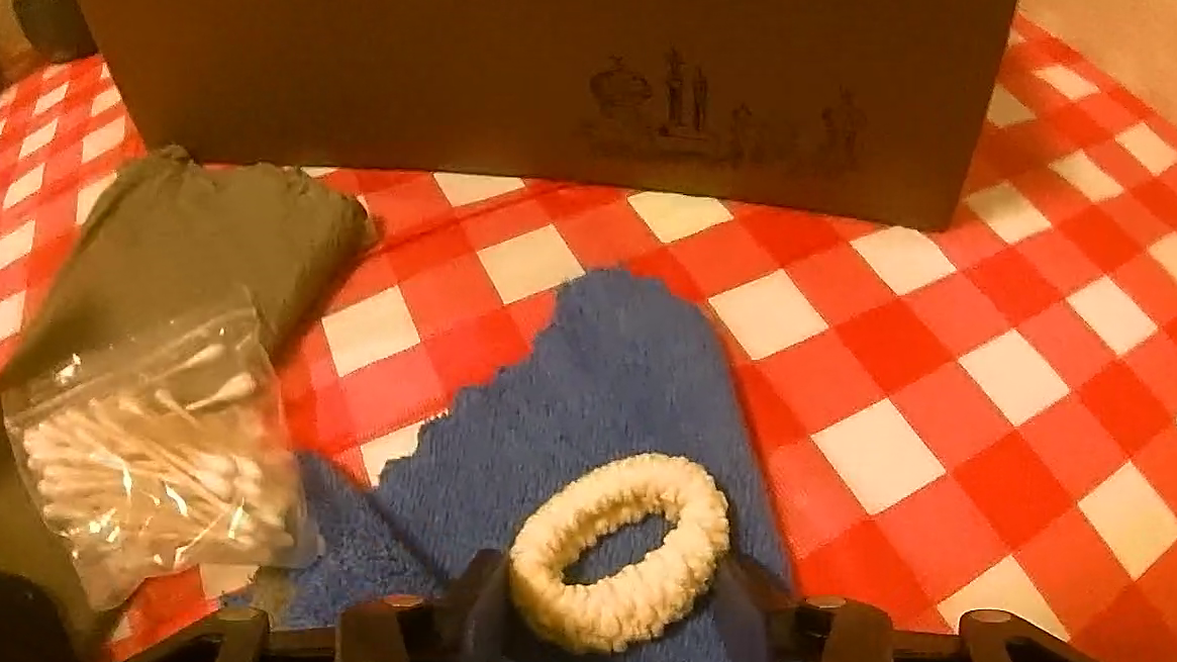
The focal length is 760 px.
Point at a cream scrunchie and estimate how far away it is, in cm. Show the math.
Location: (627, 607)
Edges: (525, 621), (717, 487)
Size in the image = sqrt((717 - 525)^2 + (621 - 487)^2) = 234 px
True size: about 5.0 cm
Depth = focal length * true size / size in the image = 760 * 5.0 / 234 = 16.2 cm
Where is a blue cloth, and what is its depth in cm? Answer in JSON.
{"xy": [627, 366], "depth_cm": 19.6}
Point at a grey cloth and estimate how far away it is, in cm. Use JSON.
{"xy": [179, 233], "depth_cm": 24.9}
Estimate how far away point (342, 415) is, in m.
0.21
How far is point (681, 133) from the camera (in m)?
0.23
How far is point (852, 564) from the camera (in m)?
0.17
